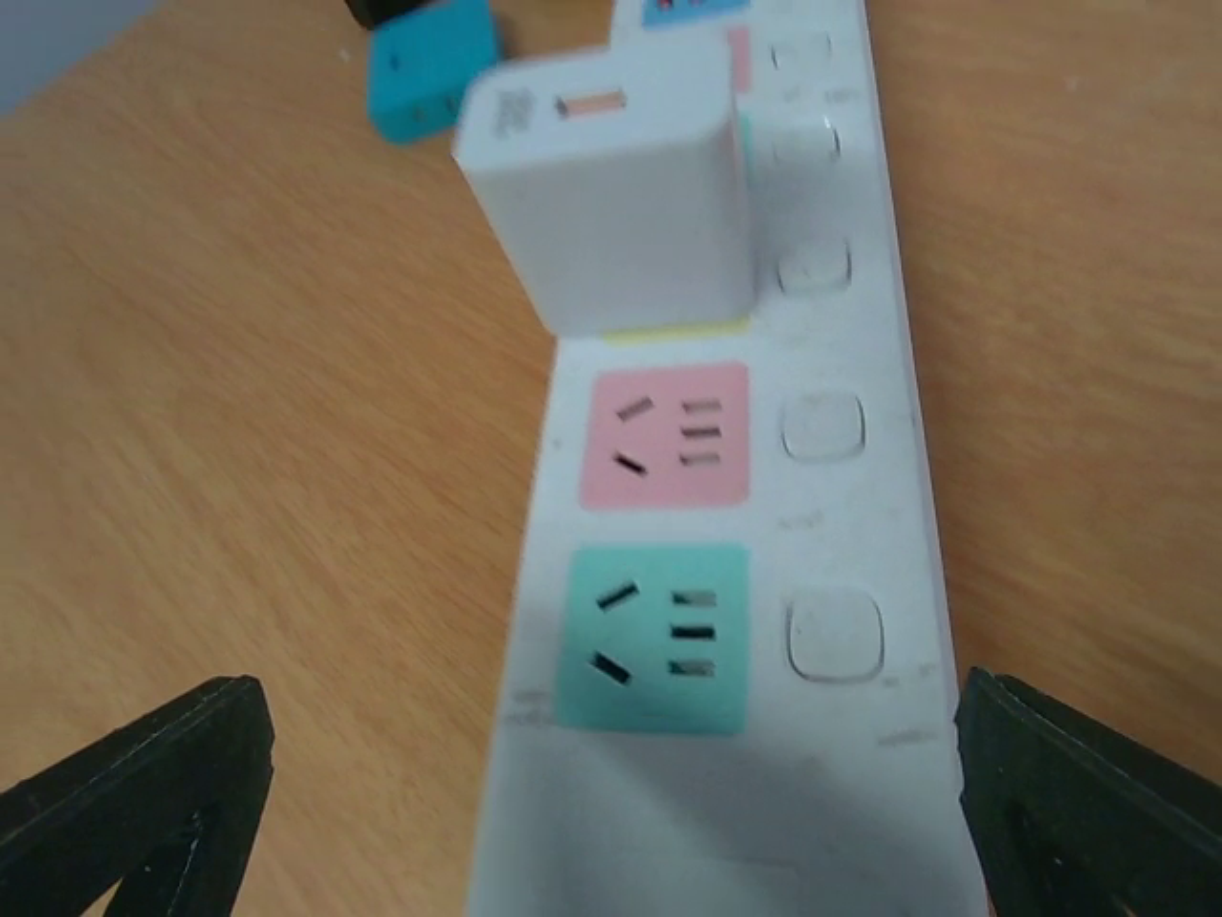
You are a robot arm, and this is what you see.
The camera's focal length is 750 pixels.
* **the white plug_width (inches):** 1.9
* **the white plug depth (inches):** 5.0
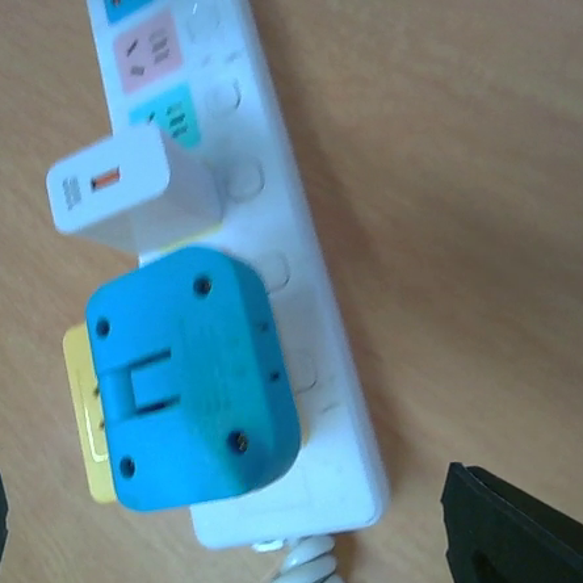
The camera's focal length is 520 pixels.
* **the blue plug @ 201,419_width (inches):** 2.1
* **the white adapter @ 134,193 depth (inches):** 7.1
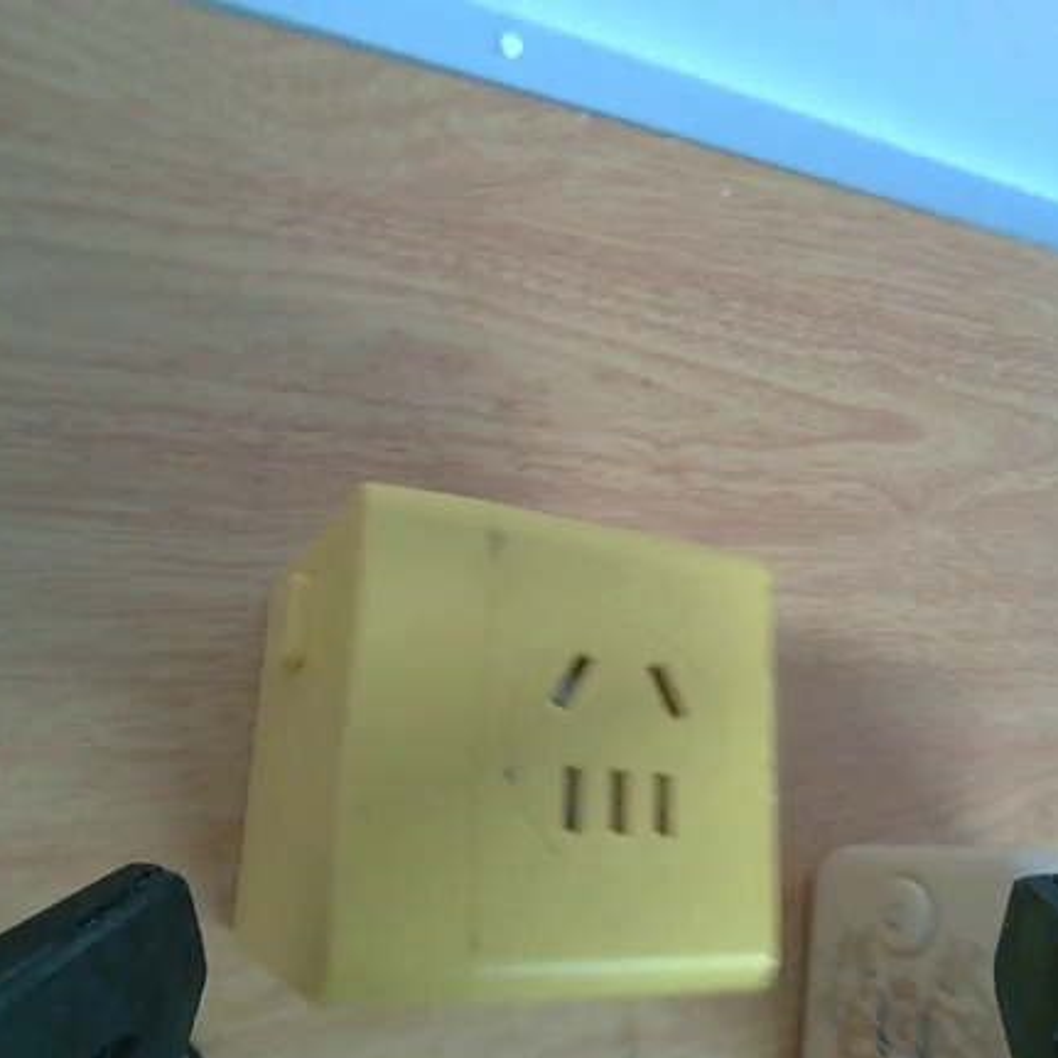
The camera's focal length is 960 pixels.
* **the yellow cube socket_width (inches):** 3.0
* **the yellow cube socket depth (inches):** 4.3
